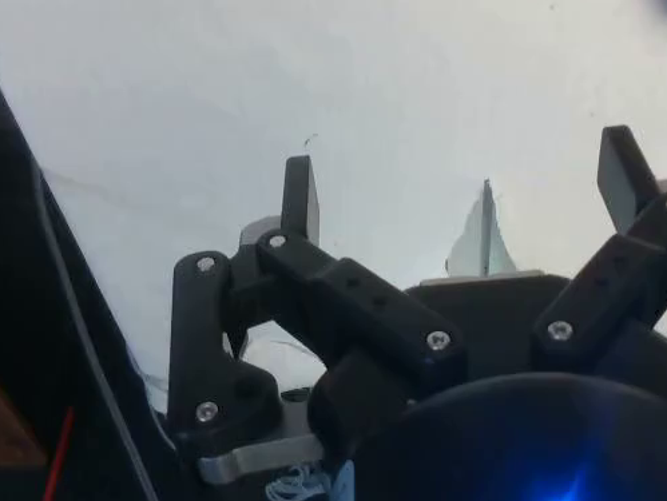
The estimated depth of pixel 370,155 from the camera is 0.680 m.
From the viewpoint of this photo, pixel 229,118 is 0.658 m away.
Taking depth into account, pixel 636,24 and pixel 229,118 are 0.314 m apart.
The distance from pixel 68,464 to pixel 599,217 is 0.844 m.
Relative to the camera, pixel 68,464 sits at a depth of 1.185 m.
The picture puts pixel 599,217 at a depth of 0.720 m.
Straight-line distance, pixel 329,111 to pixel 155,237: 0.222 m.
